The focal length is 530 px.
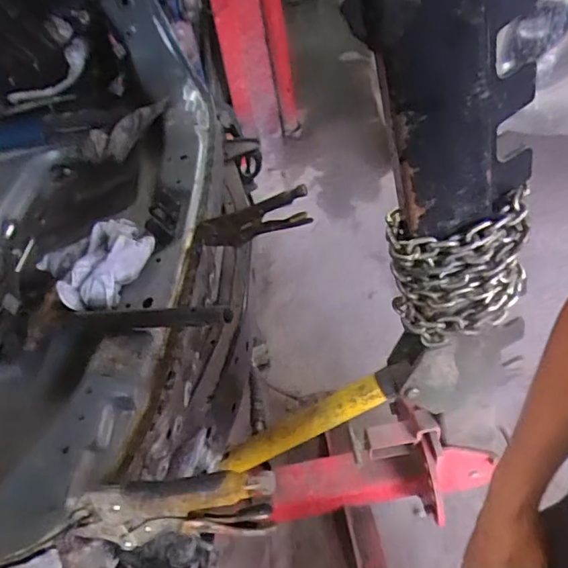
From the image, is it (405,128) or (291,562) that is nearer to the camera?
(405,128)

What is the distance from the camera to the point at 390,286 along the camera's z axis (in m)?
1.747

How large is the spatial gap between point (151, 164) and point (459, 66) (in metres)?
0.775

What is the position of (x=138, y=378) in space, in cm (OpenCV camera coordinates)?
(-18.2, 11.8, 66.4)

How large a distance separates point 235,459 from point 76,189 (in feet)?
2.096

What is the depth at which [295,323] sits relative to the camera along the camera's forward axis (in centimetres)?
167.6

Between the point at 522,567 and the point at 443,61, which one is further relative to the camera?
the point at 443,61

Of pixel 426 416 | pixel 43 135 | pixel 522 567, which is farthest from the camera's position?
pixel 43 135

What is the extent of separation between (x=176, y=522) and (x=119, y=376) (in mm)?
235

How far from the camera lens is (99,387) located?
0.652m

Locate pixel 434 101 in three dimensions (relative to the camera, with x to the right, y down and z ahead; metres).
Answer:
(0.174, -0.211, 0.615)

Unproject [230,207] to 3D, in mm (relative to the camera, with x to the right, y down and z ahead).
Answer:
(-108, -155, 1071)

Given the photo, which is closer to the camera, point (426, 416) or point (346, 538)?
point (426, 416)

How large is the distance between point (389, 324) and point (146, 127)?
96.2 cm

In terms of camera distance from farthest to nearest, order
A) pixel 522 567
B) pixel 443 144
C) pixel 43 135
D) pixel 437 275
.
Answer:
pixel 43 135
pixel 437 275
pixel 443 144
pixel 522 567

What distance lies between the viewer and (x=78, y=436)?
60.3 centimetres

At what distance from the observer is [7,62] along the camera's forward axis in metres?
1.313

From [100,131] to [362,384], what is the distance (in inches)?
31.05

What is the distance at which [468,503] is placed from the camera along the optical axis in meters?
1.249

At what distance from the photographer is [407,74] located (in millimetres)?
589

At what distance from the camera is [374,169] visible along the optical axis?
7.218 ft

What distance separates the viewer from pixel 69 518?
1.689 feet

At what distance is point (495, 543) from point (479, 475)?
30.75 inches
